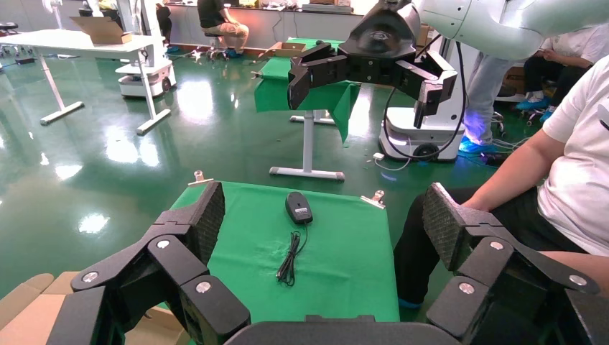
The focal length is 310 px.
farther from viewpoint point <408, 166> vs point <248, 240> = Point <408, 166>
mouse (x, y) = <298, 207>
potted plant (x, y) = Not visible
